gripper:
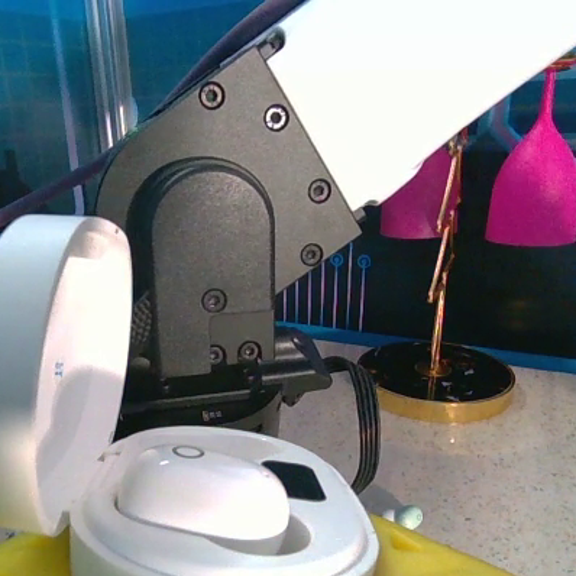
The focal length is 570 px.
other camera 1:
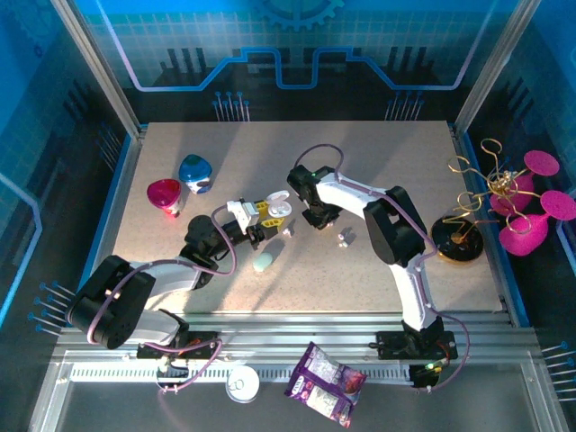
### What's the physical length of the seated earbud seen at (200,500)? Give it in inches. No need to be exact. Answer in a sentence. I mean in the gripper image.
The overall length of the seated earbud seen at (200,500) works out to 1 inch.

